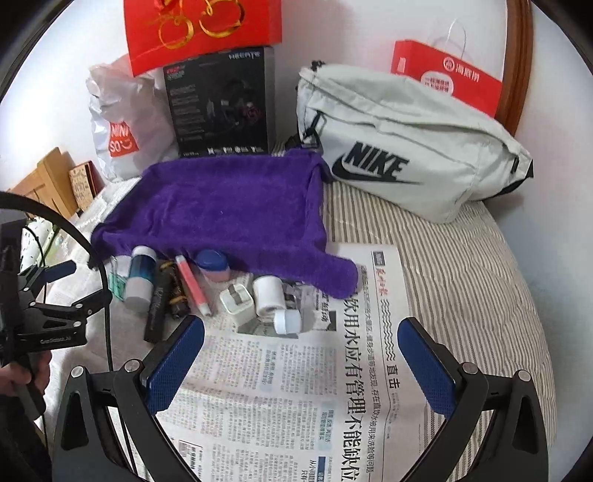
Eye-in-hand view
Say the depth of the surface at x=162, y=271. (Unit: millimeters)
237 millimeters.
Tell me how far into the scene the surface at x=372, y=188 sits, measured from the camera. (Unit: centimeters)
Close to 33 centimeters.
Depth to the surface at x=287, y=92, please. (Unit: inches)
The depth is 16 inches.
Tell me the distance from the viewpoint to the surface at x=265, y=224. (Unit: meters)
Maybe 0.30 meters.
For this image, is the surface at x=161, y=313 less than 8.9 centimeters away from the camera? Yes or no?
No.
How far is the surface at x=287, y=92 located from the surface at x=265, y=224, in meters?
Estimated: 0.33 meters.
